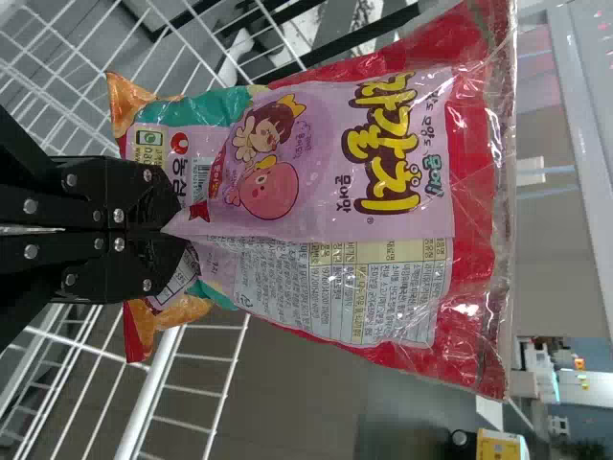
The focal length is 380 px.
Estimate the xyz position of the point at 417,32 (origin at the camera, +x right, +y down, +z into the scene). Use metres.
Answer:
(0.048, -0.088, 0.167)

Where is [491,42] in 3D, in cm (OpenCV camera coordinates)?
(7.1, -7.3, 14.8)

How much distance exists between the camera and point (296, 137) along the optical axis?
151mm

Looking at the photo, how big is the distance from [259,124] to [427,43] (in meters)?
0.081

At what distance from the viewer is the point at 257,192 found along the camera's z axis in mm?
149

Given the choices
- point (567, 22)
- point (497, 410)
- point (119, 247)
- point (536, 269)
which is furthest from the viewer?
point (497, 410)

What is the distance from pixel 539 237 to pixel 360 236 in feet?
4.305

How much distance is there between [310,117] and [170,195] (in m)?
0.070

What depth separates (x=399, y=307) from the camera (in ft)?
0.501

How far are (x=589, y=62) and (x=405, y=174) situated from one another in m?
0.238

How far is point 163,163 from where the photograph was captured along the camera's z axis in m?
0.189

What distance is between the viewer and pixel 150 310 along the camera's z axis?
0.192m

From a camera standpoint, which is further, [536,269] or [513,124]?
[536,269]

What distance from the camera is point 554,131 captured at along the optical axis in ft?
4.569

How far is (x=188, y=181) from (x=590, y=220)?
225mm

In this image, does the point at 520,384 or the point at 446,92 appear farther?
the point at 520,384

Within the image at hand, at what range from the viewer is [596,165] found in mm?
231

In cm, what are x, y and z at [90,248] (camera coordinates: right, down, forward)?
(-7.1, 0.7, 12.1)

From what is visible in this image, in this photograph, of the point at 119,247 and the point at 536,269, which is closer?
the point at 119,247

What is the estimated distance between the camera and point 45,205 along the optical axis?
103 mm

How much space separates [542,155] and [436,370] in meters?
1.482

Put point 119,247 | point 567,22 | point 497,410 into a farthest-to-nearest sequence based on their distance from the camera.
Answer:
point 497,410 → point 567,22 → point 119,247

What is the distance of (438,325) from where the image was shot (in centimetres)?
15.5
